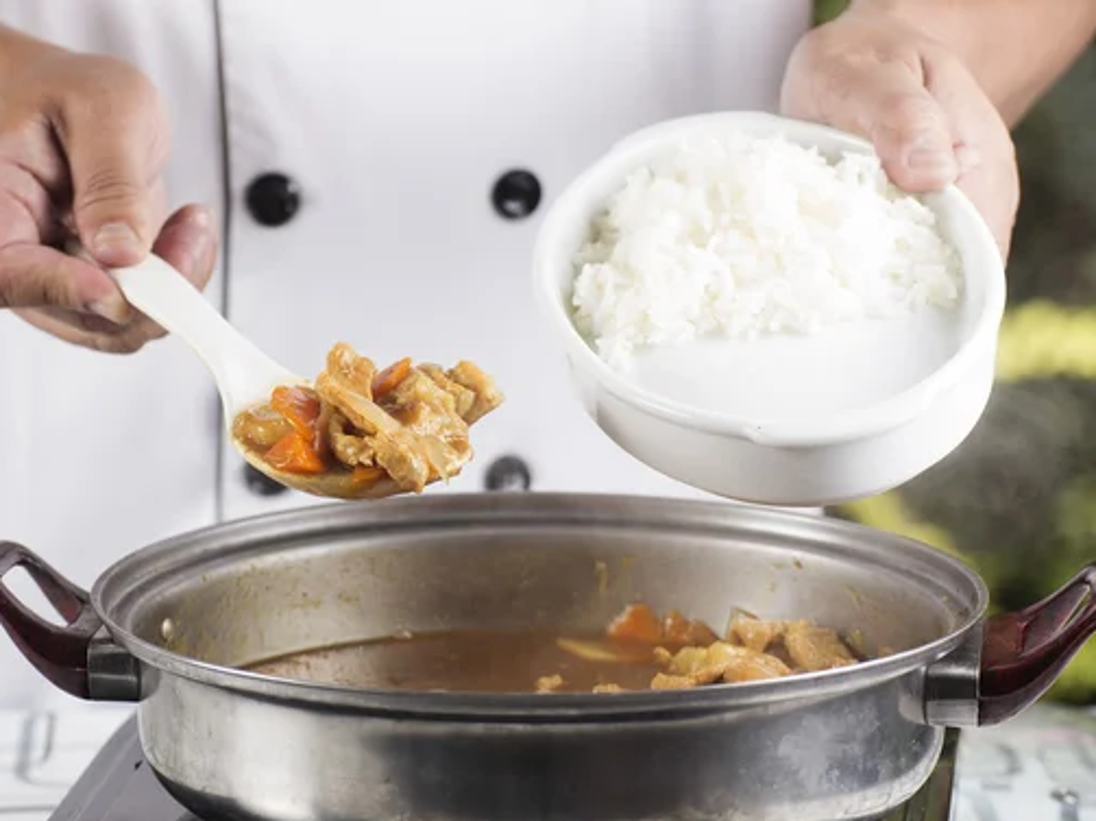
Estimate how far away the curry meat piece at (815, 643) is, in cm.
121.2
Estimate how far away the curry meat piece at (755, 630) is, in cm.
122.4
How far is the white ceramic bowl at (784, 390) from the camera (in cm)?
114.1
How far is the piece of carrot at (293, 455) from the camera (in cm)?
116.2
